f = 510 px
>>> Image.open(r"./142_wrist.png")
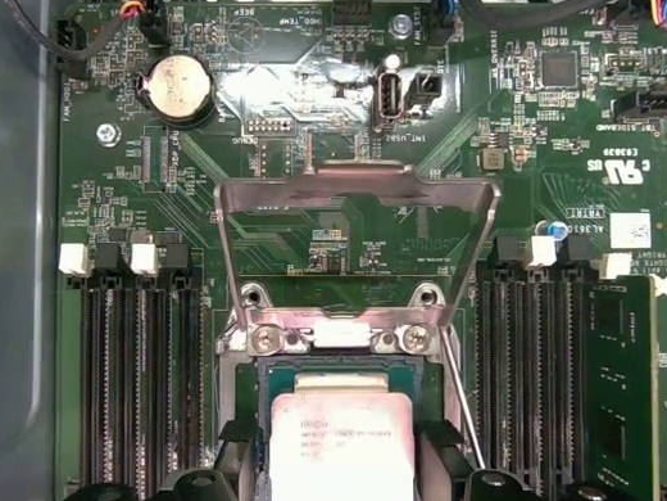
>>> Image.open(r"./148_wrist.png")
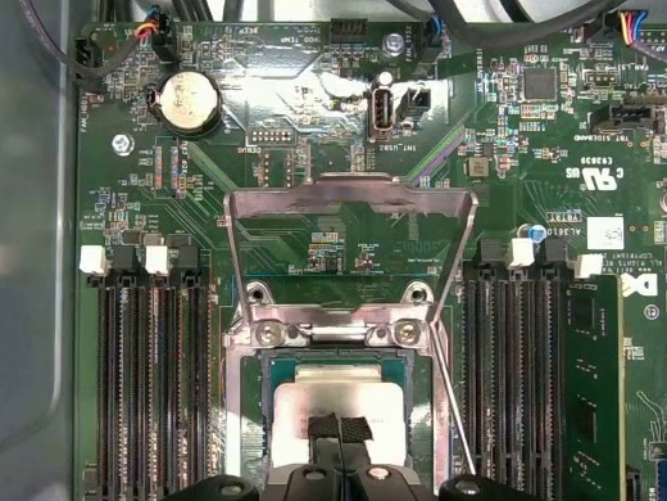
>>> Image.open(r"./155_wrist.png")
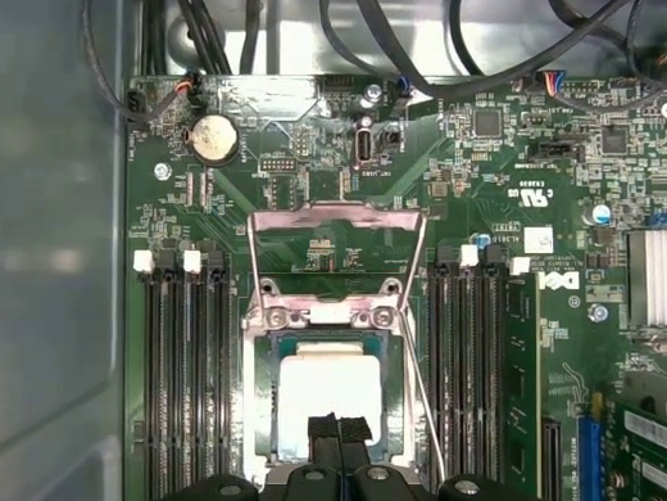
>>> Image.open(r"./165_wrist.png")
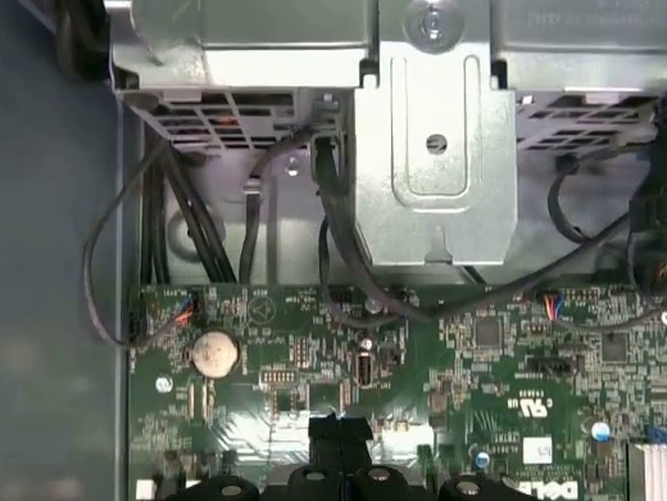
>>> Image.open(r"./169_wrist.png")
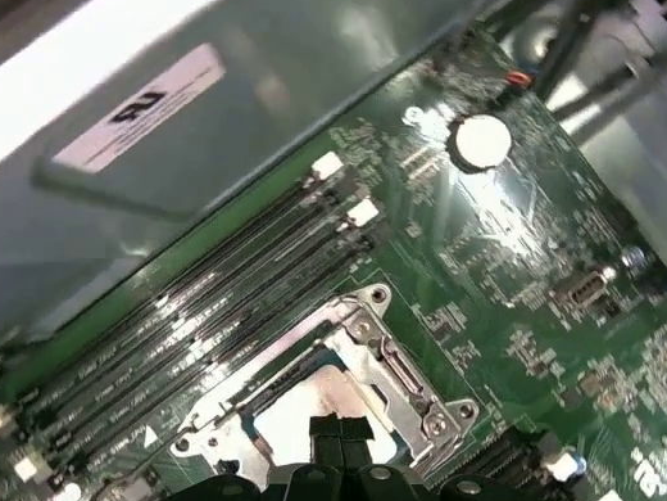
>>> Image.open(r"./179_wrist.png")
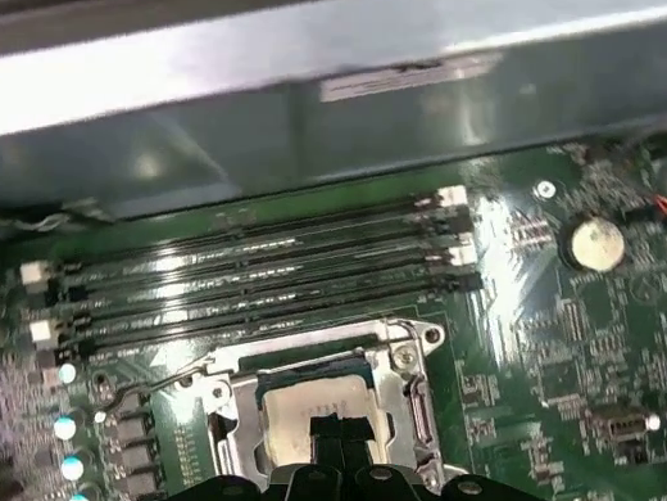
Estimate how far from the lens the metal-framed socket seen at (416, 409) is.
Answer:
19.1 cm or so.
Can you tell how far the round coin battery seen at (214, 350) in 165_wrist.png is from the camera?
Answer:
22.4 cm.
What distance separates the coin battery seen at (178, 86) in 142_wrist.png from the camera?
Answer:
15.6 cm, roughly.
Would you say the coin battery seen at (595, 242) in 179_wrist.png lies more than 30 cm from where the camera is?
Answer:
no
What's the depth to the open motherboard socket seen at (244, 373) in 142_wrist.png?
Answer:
Close to 15.9 cm.
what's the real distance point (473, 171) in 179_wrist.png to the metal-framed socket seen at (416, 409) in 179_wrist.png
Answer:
9.3 cm
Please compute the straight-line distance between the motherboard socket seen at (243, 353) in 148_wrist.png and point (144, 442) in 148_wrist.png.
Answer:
Just about 4.5 cm.
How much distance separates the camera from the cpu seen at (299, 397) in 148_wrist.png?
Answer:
That's 16.7 cm.
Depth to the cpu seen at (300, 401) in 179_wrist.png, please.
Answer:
Close to 18.6 cm.
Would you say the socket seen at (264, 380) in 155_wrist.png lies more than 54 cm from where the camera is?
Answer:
no
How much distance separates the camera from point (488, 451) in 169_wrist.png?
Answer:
20.0 cm.
